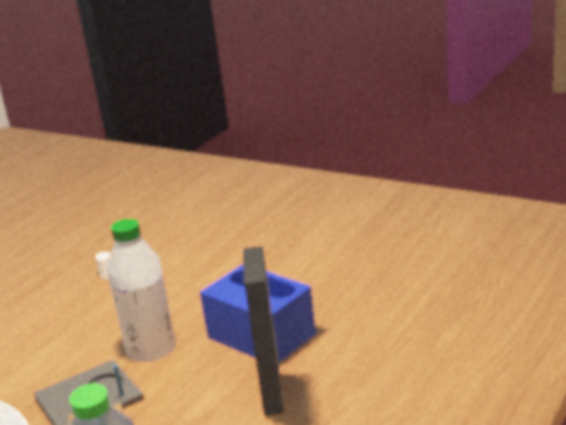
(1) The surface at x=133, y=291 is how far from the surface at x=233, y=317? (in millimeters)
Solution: 110 mm.
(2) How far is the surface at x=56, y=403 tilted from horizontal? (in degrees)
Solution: 1 deg.
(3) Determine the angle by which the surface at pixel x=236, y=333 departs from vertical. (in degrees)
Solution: 0 deg.
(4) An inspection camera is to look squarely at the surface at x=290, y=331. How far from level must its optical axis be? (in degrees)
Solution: 0 deg.
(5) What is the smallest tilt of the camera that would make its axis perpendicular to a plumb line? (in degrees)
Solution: 26 deg.
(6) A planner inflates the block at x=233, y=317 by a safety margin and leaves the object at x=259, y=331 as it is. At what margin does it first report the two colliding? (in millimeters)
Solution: 15 mm.
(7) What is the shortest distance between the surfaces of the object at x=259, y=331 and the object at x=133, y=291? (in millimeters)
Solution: 118 mm.
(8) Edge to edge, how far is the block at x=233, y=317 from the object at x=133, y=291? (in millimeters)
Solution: 36 mm.
